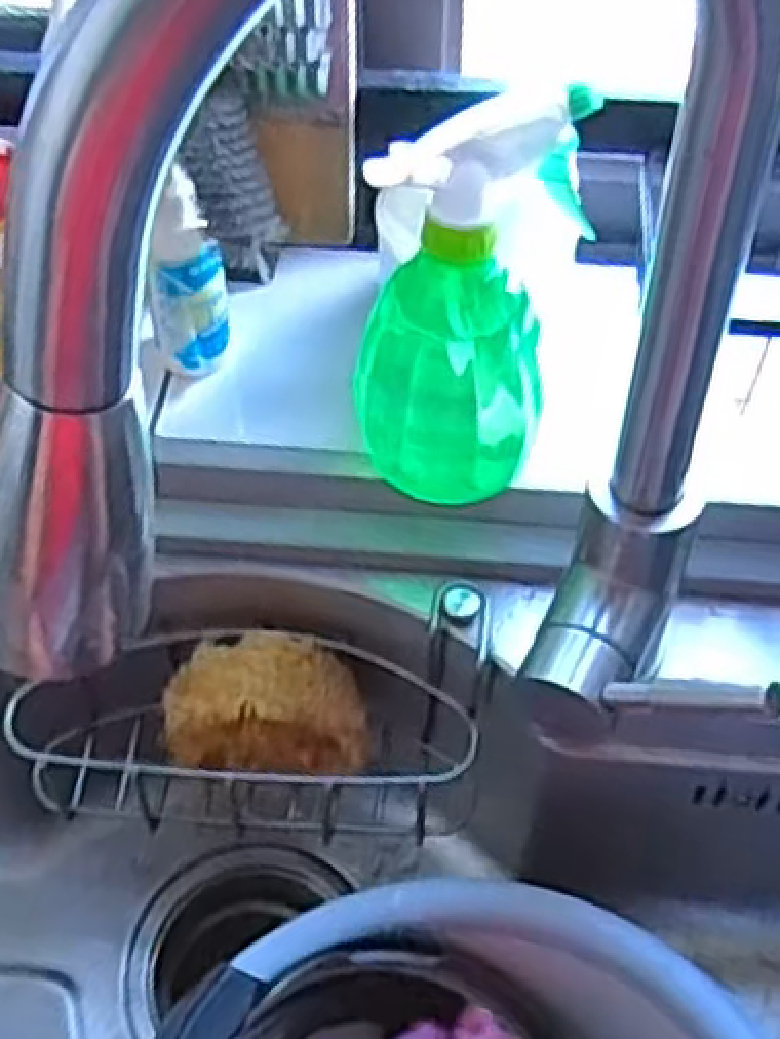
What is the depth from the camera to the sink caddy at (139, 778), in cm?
62.8
